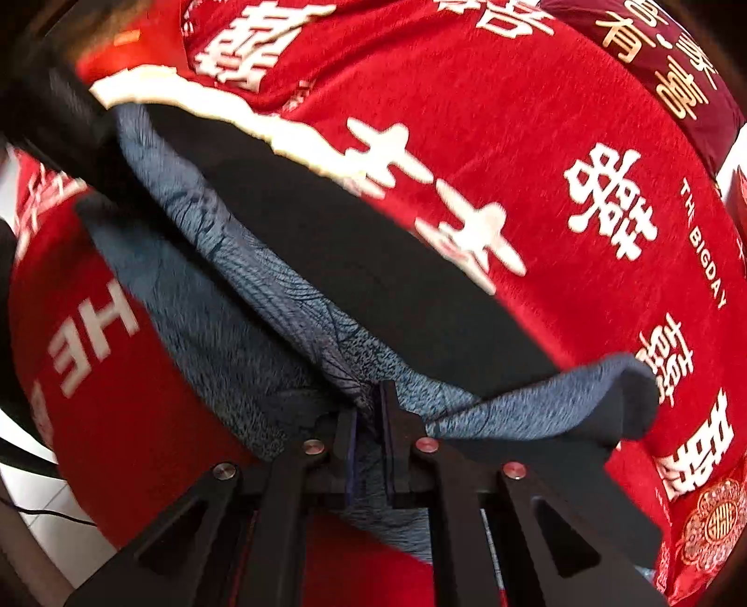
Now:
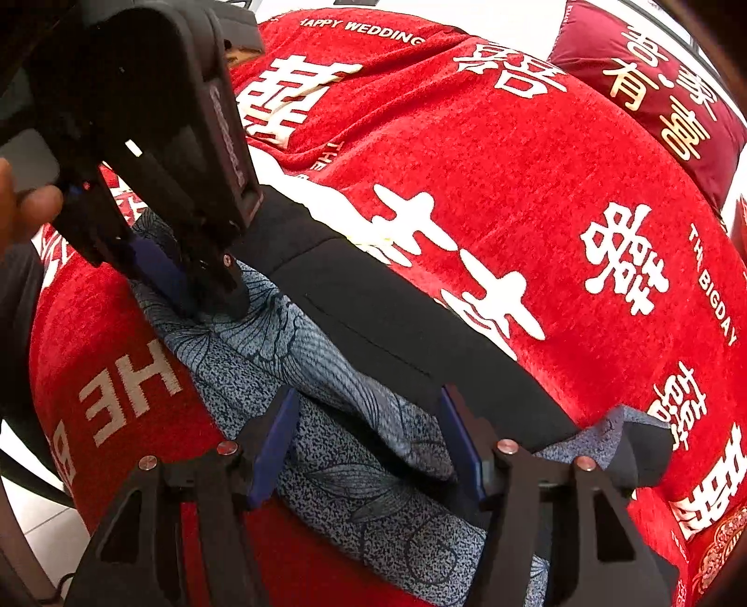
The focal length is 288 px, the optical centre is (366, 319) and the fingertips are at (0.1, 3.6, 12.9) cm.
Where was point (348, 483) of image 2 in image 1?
[295, 410]
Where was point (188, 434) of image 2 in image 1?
[147, 372]
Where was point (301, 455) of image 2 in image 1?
[249, 378]
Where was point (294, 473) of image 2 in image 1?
[244, 401]
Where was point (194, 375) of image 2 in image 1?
[149, 309]
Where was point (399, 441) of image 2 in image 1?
[348, 377]
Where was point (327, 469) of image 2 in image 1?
[275, 394]
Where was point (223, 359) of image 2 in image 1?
[170, 285]
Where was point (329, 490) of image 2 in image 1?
[278, 417]
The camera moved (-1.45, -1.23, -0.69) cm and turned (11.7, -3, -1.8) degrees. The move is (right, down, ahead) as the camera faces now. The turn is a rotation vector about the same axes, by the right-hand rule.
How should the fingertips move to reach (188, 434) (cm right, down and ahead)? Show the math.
In image 1: (147, 372)
Lens distortion: too large to triangulate
Estimated depth: about 11.0 cm
Right of the camera: about -8.4 cm
Down from the camera: about 5.5 cm
Offset = (right, down, depth) - fingertips = (-8.4, 5.5, 11.0) - (0.1, 3.6, 12.9) = (-8.5, 1.9, -1.9) cm
Would the fingertips close on that exact spot? no
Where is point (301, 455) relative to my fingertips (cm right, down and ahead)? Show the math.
In image 1: (249, 378)
Lens distortion: large, but it mostly cancels out here
Corrected for the turn = (249, 378) rotated by (-11.7, 3, 1.8) degrees = (257, 437)
Disparity in x = 257 - 301 = -44 px
Pixels from centre = 257 - 366 = -109 px
Depth = (focal length * move right - pixels from centre * move ahead) / disparity = (288 * (-1.45) - (-109) * (-0.69)) / (-44) = (-417.6 - 75.21) / (-44) = -492.81 / (-44) = 11.2 cm
Right of the camera: about -2.8 cm
Down from the camera: about 5.8 cm
Offset = (right, down, depth) - fingertips = (-2.8, 5.8, 11.2) - (0.1, 3.6, 12.9) = (-2.9, 2.2, -1.7) cm
Would the fingertips close on that exact spot? maybe
